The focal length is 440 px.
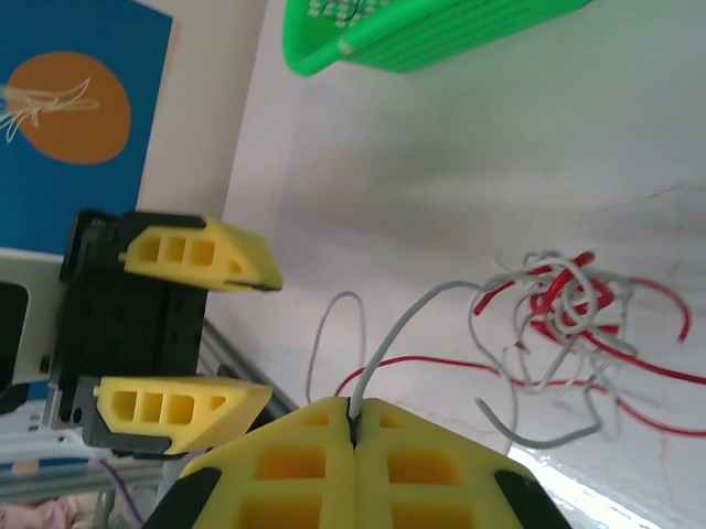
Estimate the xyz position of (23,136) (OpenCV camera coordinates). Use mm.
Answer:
(-470, -185, 616)

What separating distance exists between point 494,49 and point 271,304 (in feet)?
1.184

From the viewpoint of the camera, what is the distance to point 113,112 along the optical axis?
2.198 feet

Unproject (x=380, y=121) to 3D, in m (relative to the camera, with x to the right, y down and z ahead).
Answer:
(0.027, -0.130, 0.394)

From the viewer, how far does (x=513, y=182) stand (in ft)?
0.872

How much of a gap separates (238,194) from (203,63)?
9.68 inches

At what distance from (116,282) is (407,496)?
177 millimetres

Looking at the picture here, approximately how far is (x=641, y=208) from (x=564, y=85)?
89 mm

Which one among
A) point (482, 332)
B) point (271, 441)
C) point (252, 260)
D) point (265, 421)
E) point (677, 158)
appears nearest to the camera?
point (271, 441)

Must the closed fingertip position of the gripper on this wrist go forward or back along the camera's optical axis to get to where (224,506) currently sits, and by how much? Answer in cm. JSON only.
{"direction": "back", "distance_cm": 3.9}

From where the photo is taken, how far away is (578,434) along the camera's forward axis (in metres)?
0.212

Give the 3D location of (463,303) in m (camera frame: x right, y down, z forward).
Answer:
(0.074, 0.026, 0.284)

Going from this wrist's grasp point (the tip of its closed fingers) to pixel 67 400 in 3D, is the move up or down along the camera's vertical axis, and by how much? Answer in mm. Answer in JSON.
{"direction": "down", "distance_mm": 23}

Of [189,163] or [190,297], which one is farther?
[189,163]

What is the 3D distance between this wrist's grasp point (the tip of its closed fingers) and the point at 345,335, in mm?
295

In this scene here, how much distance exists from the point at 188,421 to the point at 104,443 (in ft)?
0.106

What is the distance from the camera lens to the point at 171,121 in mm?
717

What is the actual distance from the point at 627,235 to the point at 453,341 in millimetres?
121

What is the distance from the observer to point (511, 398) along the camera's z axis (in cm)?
24.5

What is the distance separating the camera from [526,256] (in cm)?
24.2

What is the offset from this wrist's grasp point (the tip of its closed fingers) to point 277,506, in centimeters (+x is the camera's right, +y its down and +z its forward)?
(-1.2, 0.0, -3.4)

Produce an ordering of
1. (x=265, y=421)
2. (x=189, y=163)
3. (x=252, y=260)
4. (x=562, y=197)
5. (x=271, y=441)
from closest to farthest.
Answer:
1. (x=271, y=441)
2. (x=252, y=260)
3. (x=562, y=197)
4. (x=265, y=421)
5. (x=189, y=163)

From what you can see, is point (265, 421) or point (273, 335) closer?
point (265, 421)

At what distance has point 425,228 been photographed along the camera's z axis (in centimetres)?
32.4

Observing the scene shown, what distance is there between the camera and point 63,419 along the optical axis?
0.179 metres

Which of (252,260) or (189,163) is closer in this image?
(252,260)

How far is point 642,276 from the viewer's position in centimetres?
19.9
